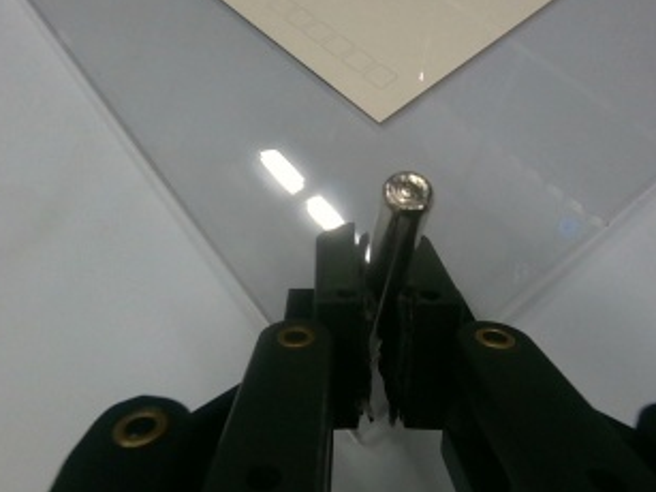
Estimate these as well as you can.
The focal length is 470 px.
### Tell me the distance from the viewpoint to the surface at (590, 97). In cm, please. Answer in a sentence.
From where the picture was taken, the surface at (590, 97) is about 15.6cm away.

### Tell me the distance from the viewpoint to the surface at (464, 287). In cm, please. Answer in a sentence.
From where the picture was taken, the surface at (464, 287) is about 12.3cm away.

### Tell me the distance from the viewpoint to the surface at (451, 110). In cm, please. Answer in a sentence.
From where the picture was taken, the surface at (451, 110) is about 15.3cm away.

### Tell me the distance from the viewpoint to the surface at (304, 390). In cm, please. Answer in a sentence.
From where the picture was taken, the surface at (304, 390) is about 6.0cm away.

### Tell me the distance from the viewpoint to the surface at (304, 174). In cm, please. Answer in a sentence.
From where the picture was taken, the surface at (304, 174) is about 14.0cm away.

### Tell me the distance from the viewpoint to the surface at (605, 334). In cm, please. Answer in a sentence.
From where the picture was taken, the surface at (605, 334) is about 11.7cm away.

